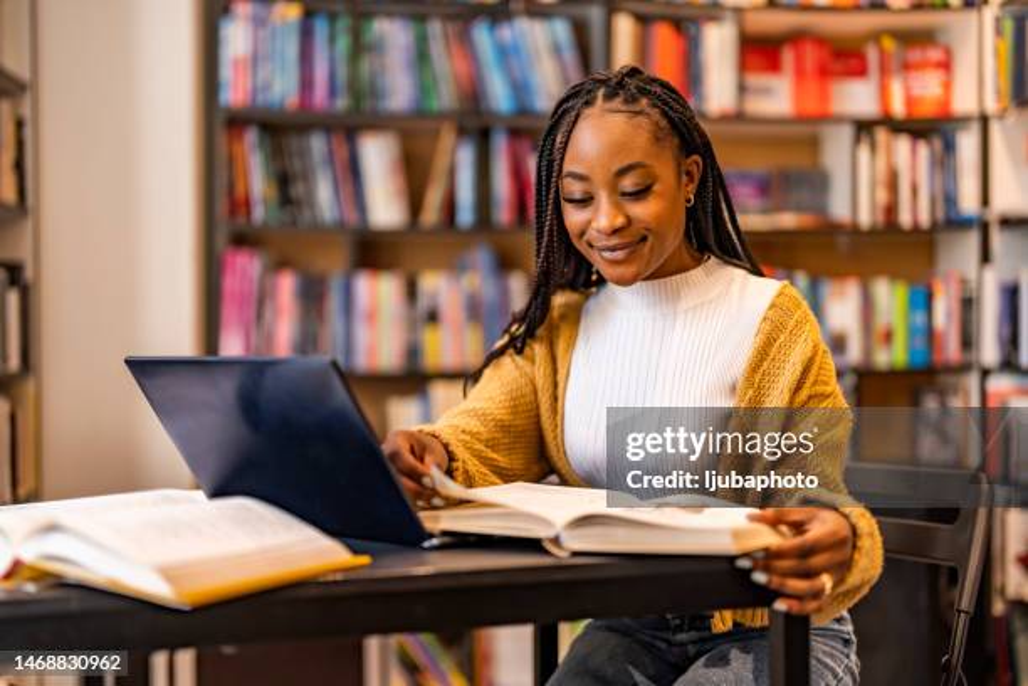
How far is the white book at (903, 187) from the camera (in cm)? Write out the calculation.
Opposite edges: (902, 132), (904, 229)
Physical size ~ 27.5 cm
Size in the image = sqrt((904 - 902)**2 + (229 - 132)**2) = 97 px
Focal length ~ 1160 px
Depth = focal length * physical size / size in the image = 1160 * 27.5 / 97 = 328.9 cm
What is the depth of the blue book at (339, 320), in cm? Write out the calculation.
Opposite edges: (343, 272), (343, 367)
Physical size ~ 25.0 cm
Size in the image = 367 - 272 = 95 px
Depth = focal length * physical size / size in the image = 1160 * 25.0 / 95 = 305.3 cm
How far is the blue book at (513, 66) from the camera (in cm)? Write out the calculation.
Opposite edges: (502, 21), (531, 111)
Physical size ~ 25.3 cm
Size in the image = sqrt((531 - 502)**2 + (111 - 21)**2) = 95 px
Depth = focal length * physical size / size in the image = 1160 * 25.3 / 95 = 308.9 cm
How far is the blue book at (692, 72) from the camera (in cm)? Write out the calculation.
Opposite edges: (691, 21), (696, 110)
Physical size ~ 24.7 cm
Size in the image = sqrt((696 - 691)**2 + (110 - 21)**2) = 89 px
Depth = focal length * physical size / size in the image = 1160 * 24.7 / 89 = 321.9 cm
